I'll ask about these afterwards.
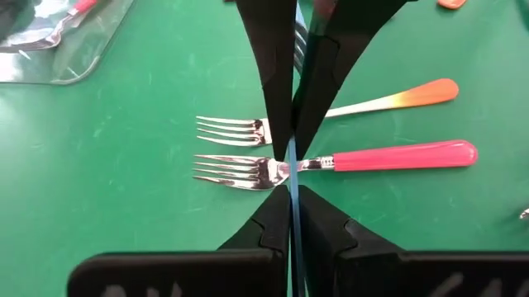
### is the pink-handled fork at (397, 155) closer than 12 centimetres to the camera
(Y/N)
N

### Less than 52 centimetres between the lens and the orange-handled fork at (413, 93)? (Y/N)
Y

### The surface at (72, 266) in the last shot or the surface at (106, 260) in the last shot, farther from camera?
the surface at (72, 266) in the last shot

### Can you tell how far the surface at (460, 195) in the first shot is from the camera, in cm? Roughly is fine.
roughly 17 centimetres

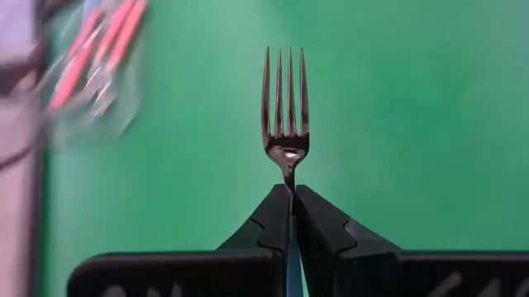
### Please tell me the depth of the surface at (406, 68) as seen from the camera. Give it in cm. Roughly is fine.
roughly 23 centimetres

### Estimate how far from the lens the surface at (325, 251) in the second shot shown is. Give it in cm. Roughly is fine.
roughly 7 centimetres

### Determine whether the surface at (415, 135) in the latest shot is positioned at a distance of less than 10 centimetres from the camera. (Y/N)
N

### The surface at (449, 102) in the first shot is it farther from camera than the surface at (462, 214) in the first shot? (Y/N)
Y

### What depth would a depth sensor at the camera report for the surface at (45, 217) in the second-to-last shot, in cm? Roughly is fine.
roughly 21 centimetres

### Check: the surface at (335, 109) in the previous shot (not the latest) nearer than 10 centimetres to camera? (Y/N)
N

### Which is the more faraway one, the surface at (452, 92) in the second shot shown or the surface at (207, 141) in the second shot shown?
the surface at (207, 141) in the second shot shown

